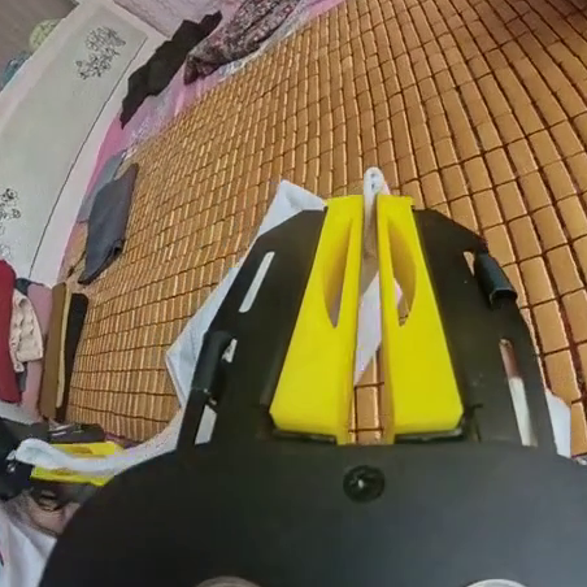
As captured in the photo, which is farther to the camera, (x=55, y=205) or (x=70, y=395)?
(x=55, y=205)

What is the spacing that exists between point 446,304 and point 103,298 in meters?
0.818

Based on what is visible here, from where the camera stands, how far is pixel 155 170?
81.6 cm

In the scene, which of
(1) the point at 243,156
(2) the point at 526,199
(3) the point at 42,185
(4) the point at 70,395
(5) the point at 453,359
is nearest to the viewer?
(5) the point at 453,359

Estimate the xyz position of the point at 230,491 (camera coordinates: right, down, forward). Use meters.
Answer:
(-0.011, 0.031, 0.054)

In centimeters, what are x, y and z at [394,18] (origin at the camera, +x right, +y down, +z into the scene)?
(14.0, -40.9, 42.8)

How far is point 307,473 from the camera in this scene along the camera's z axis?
5.5cm

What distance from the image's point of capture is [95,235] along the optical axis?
0.890 meters

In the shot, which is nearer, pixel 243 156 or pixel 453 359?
pixel 453 359

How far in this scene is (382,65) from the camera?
16.17 inches

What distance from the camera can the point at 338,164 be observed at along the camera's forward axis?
0.411 meters

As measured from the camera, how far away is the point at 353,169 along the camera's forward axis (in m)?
0.390

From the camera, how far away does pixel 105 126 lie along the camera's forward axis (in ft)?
4.222

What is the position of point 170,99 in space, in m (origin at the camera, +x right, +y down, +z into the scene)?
(-0.406, -0.570, 1.003)

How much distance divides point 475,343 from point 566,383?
0.200 metres

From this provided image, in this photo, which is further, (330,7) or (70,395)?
(70,395)

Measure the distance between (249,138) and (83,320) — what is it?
23.08 inches

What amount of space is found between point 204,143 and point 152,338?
1.252ft

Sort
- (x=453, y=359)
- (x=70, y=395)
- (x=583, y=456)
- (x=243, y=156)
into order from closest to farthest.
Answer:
1. (x=453, y=359)
2. (x=583, y=456)
3. (x=243, y=156)
4. (x=70, y=395)

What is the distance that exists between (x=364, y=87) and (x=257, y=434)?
0.472m

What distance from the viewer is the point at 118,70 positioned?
1.339 metres

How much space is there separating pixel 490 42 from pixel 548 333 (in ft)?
1.083

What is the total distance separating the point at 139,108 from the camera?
48.72 inches
